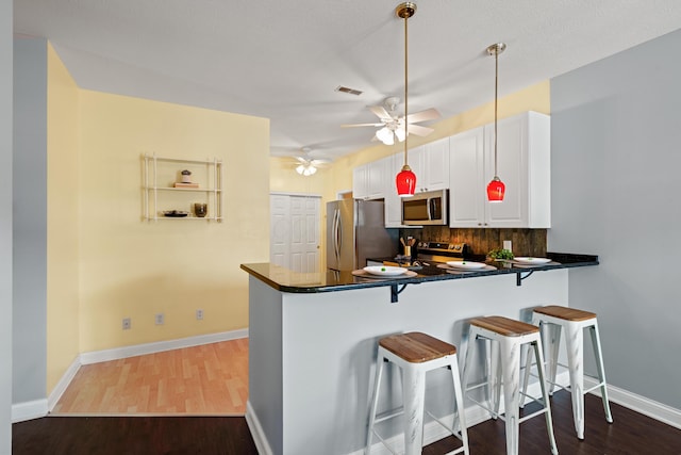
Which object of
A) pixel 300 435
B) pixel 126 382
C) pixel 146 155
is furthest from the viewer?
pixel 146 155

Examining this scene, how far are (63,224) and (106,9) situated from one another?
66.5 inches

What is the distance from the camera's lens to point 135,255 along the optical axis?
3344mm

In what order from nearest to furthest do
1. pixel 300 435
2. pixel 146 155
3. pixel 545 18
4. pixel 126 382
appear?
pixel 300 435 → pixel 545 18 → pixel 126 382 → pixel 146 155

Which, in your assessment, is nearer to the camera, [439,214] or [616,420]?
[616,420]

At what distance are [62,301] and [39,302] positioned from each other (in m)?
0.39

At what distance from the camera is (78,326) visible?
308 cm

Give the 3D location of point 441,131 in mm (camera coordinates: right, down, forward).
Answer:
(1195, -1138, 3992)

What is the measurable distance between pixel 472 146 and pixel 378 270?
79.2 inches

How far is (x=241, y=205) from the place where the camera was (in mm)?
3861

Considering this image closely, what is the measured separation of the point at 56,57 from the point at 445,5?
9.08ft

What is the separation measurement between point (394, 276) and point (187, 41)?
2.09m

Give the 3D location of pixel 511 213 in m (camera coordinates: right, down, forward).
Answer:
(1.48, -0.12, 2.92)

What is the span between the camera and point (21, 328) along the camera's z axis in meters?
2.26

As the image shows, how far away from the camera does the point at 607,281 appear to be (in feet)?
8.31

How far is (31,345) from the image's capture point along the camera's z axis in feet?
7.54

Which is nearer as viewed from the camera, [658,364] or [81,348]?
[658,364]

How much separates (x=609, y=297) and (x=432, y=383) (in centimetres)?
161

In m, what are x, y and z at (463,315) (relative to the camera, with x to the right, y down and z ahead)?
(0.79, 0.57, 2.15)

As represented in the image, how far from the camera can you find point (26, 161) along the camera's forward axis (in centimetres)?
227

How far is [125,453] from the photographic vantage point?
1.92 meters

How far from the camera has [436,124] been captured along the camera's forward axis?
4039 millimetres

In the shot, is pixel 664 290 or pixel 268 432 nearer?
pixel 268 432
